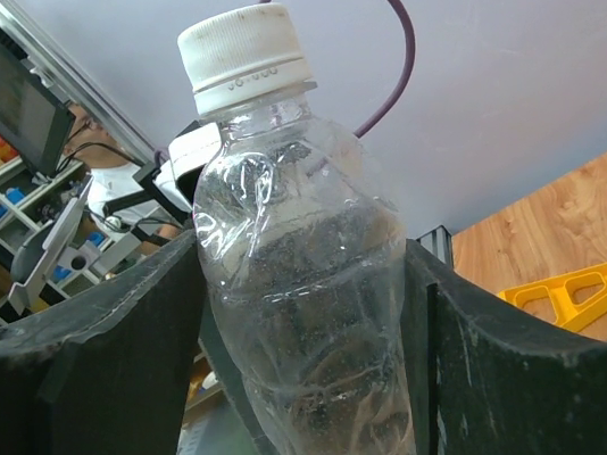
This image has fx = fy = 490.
Is the white cap located at <243, 60> too wide for fingers limited to a 0.59 inches opening?
1) Yes
2) No
Answer:
1) Yes
In the camera image, is the white cap located at <243, 60> up or down from the bottle?
1) up
2) down
Answer:
1) up
